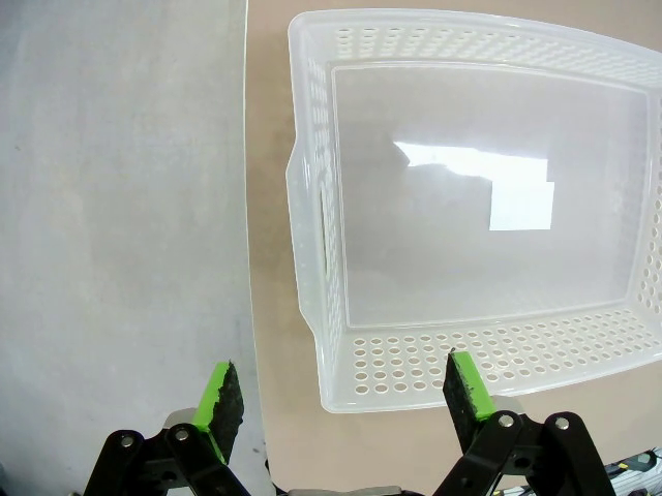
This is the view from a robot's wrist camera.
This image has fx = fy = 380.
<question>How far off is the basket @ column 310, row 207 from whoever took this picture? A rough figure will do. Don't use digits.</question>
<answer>seventeen centimetres</answer>
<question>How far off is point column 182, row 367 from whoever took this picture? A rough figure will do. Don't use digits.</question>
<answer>one hundred thirty-one centimetres</answer>
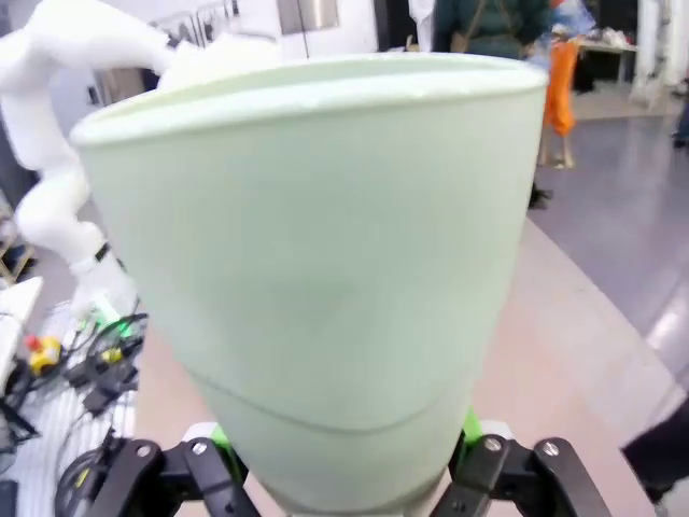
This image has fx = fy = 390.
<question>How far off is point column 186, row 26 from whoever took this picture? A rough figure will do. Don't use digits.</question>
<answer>two hundred eighty-five centimetres</answer>
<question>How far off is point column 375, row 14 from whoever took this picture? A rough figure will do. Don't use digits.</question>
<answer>three hundred thirty centimetres</answer>
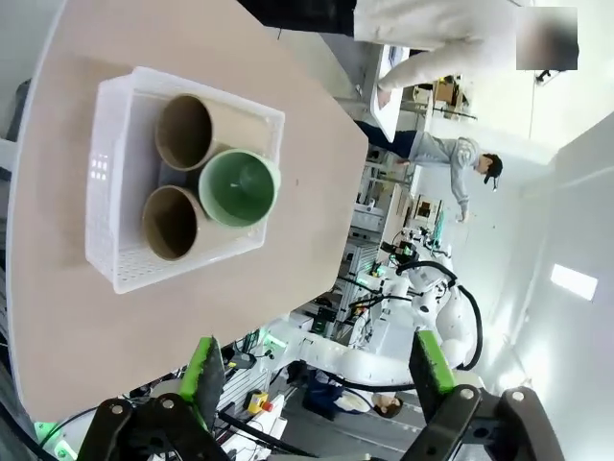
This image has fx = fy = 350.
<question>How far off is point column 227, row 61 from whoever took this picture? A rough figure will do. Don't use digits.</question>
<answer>forty-five centimetres</answer>
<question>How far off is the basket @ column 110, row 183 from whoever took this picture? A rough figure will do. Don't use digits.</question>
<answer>twenty-eight centimetres</answer>
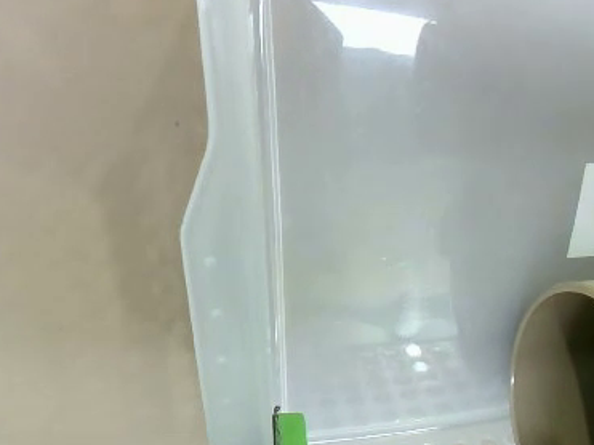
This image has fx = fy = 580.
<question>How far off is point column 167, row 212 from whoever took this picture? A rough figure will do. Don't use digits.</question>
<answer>seventeen centimetres</answer>
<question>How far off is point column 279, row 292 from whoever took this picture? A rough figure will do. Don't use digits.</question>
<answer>eighteen centimetres</answer>
